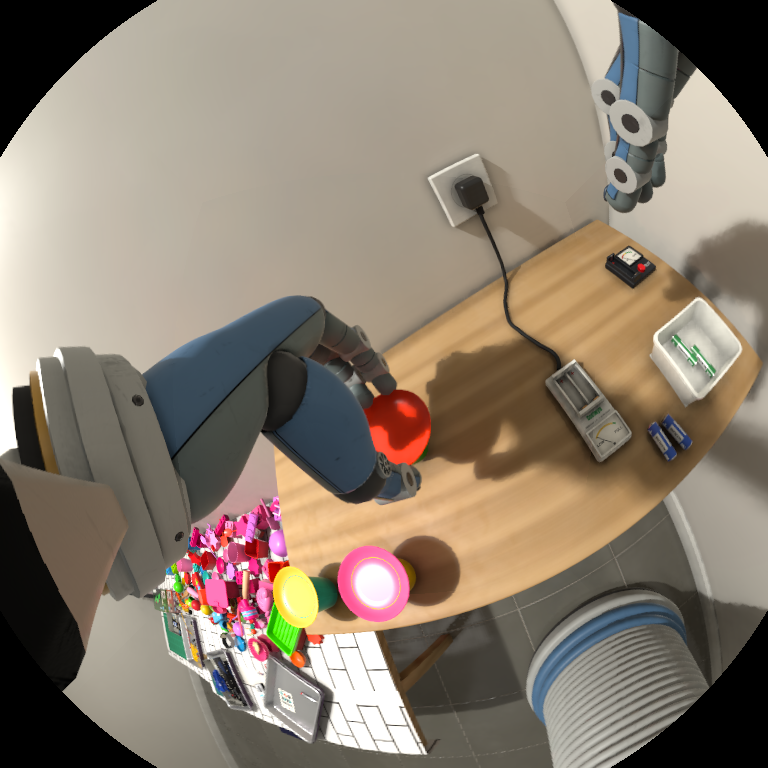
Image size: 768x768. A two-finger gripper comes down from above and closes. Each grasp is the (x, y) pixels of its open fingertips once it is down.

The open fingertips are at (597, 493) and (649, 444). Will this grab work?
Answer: No

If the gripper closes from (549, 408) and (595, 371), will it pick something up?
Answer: Yes

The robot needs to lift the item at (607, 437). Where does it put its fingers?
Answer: [[564, 426], [609, 392]]

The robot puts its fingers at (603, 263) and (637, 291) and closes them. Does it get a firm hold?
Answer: Yes

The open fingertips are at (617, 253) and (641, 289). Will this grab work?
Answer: Yes

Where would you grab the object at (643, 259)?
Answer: [[602, 261], [647, 286]]

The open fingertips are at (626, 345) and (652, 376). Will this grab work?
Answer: No

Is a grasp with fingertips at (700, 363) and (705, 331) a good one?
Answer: No

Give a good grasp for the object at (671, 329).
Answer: [[690, 377], [694, 343]]

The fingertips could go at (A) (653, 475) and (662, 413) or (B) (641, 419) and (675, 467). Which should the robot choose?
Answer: B

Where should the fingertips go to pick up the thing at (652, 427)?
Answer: [[641, 414], [676, 472]]

